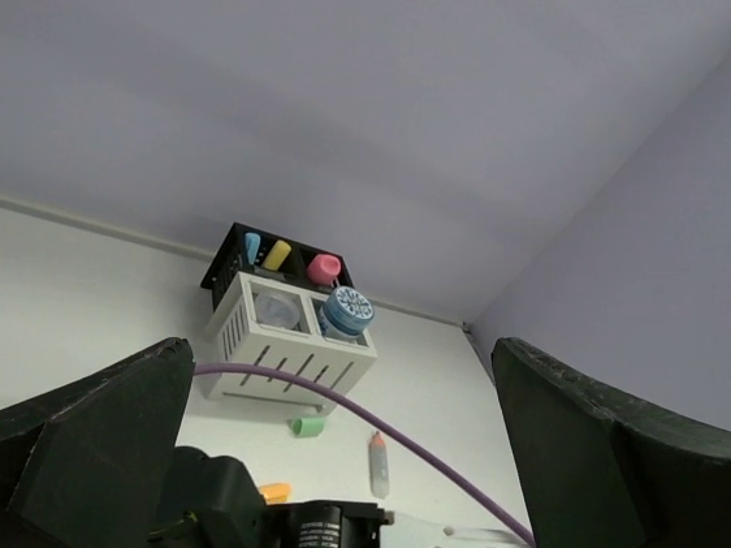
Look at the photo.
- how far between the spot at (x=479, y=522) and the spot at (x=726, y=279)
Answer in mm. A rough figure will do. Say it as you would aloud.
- five hundred sixty millimetres
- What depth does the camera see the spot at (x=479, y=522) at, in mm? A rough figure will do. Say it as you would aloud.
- seven hundred thirty-eight millimetres
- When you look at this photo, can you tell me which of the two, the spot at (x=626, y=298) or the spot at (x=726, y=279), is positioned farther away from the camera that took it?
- the spot at (x=626, y=298)
